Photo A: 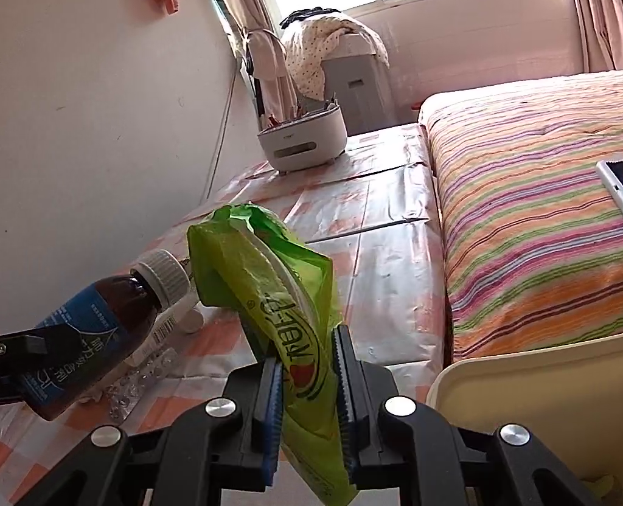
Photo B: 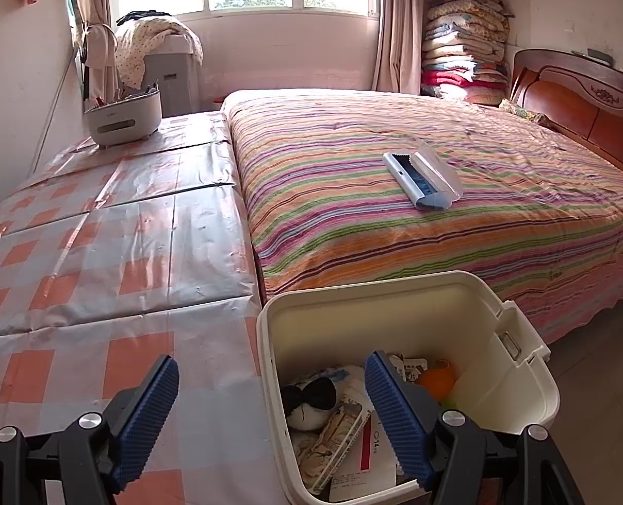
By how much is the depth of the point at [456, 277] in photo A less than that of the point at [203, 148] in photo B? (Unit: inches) 8.8 in
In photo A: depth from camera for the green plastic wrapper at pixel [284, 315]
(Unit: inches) Around 4.4 in
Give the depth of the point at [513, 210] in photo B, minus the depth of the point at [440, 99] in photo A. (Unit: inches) -33.9 in
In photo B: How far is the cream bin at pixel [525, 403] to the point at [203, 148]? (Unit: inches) Around 26.3 in
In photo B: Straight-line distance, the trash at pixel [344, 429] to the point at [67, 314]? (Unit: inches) Around 10.5 in
